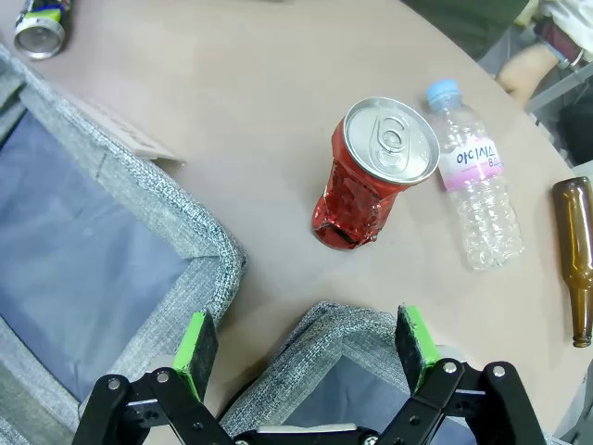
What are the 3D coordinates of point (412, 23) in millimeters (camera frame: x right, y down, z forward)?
(129, -230, 310)

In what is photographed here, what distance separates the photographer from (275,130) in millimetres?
271

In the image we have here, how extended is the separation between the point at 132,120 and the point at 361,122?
20.4cm

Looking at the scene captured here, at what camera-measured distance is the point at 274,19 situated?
0.938 ft

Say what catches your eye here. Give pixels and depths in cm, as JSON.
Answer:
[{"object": "plastic bottle", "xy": [477, 198], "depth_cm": 27.0}, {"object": "red can", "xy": [371, 177], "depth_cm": 14.9}]

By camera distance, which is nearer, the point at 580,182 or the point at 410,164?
the point at 410,164

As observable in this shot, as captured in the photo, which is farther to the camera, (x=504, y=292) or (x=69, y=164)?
(x=504, y=292)

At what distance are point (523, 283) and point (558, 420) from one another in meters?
0.21

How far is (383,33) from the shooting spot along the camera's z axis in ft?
0.99

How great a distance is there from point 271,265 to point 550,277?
307 millimetres

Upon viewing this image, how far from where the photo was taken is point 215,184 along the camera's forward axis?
25.8 cm

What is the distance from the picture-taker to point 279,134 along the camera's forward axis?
27.1cm

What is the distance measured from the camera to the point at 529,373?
10.98 inches

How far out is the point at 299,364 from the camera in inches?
6.70

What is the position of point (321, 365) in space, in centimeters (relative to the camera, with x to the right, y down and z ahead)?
(1.8, 10.1, 23.6)

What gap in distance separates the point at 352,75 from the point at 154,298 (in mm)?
258

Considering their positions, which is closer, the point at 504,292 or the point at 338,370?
the point at 338,370

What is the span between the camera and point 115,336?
8.94 inches
